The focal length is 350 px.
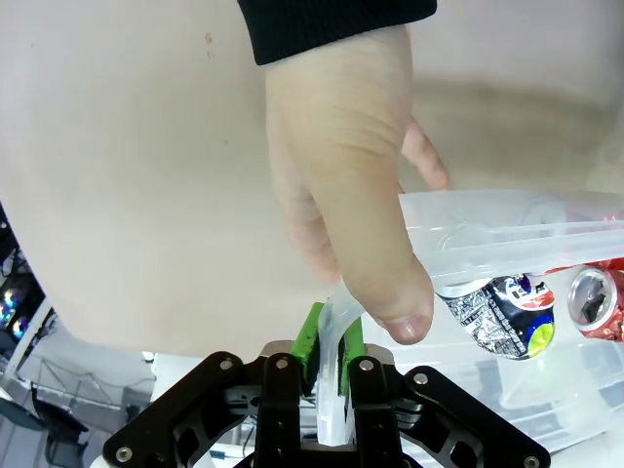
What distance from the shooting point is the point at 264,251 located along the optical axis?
0.364 meters

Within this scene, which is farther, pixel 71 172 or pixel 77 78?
pixel 71 172

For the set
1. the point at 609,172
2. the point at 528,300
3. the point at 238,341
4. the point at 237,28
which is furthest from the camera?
the point at 238,341

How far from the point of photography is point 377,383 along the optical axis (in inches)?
3.91

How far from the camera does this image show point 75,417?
7.652 ft

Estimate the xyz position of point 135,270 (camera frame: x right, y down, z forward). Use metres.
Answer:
(-0.213, 0.038, 0.388)

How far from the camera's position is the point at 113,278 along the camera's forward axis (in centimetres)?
39.8

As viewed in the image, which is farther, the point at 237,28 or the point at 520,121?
the point at 520,121

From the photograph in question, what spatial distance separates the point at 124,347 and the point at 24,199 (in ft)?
0.927

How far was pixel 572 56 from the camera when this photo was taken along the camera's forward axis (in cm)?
22.3

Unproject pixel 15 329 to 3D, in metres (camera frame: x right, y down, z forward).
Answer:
(-1.632, 0.494, 1.400)

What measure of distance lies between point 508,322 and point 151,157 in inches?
12.81

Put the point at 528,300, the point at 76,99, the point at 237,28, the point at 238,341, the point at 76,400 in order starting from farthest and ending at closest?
the point at 76,400
the point at 238,341
the point at 76,99
the point at 237,28
the point at 528,300

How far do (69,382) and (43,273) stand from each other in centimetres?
300.4

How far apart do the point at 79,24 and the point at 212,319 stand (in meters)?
0.370

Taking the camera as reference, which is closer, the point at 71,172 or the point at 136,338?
the point at 71,172

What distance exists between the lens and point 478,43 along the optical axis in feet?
0.758

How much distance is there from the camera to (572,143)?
0.275 m

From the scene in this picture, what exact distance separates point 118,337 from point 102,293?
102mm

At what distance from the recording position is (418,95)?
0.862 ft

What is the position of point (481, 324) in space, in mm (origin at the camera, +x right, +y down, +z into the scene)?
(116, 58, 220)

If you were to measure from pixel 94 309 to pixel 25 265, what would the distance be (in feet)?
6.001

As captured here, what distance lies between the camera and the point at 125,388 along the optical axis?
2349 millimetres
